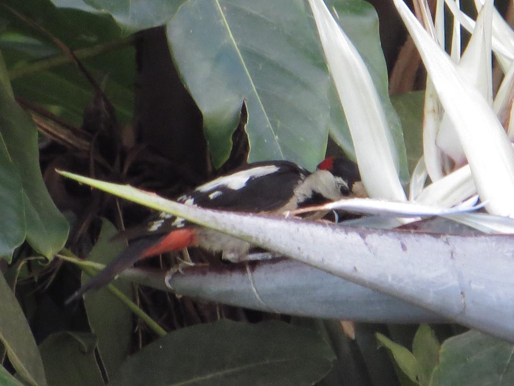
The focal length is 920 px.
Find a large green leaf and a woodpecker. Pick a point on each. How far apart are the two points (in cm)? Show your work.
Large green leaf: pixel (108, 306), depth ≈ 62.1 cm
Woodpecker: pixel (235, 198), depth ≈ 58.2 cm
Difference in the image plane ≈ 11.3 cm
Depth difference = 62.1 − 58.2 = 3.9 cm
Total distance = √(difference in the image plane² + depth difference²) = √(11.3² + 3.9²) = 12.0 cm
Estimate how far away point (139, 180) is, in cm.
72.4
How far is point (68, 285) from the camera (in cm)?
72.4
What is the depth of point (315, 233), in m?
0.35
